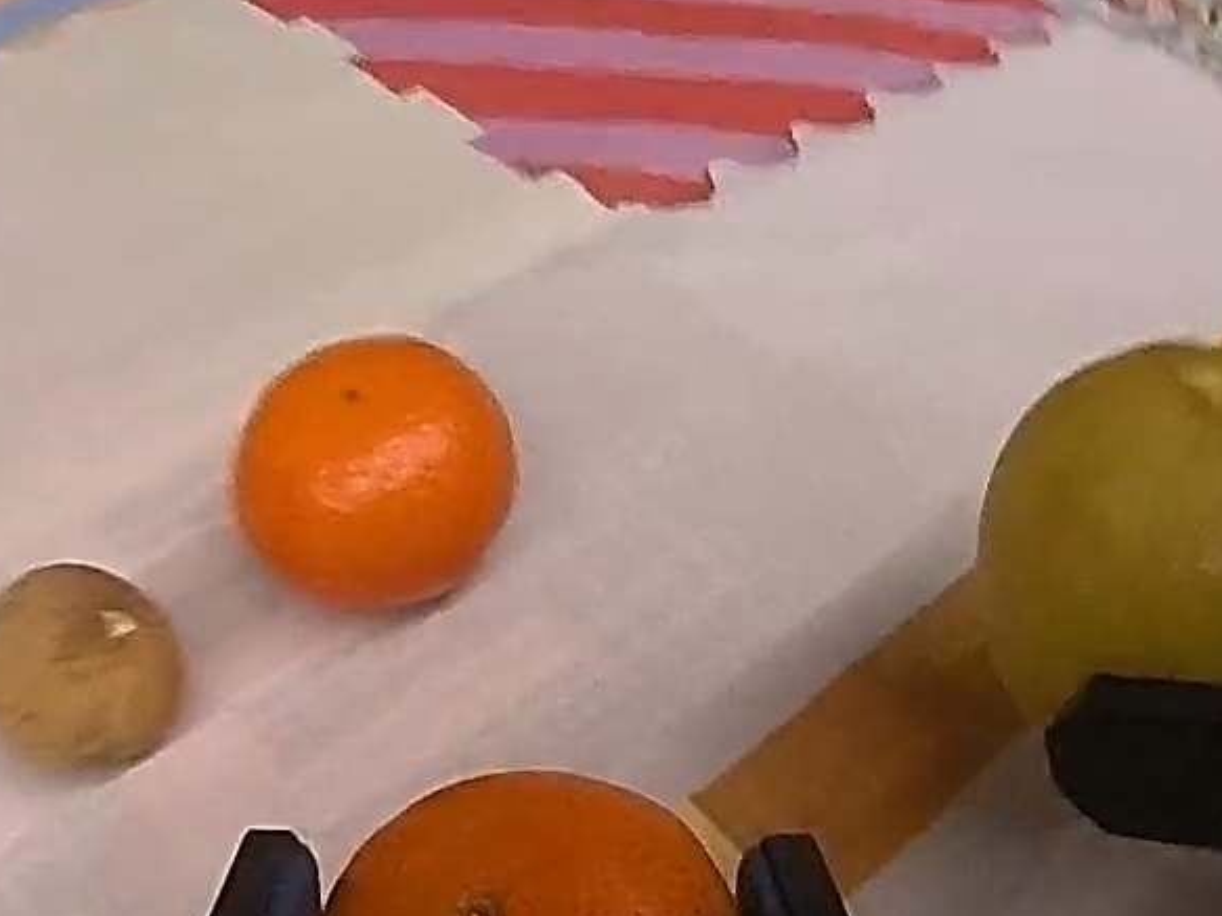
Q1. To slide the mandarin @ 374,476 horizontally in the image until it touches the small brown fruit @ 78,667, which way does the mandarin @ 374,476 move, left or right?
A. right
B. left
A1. B

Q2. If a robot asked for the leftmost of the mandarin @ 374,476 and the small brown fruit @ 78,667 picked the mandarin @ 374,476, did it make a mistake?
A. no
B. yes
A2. B

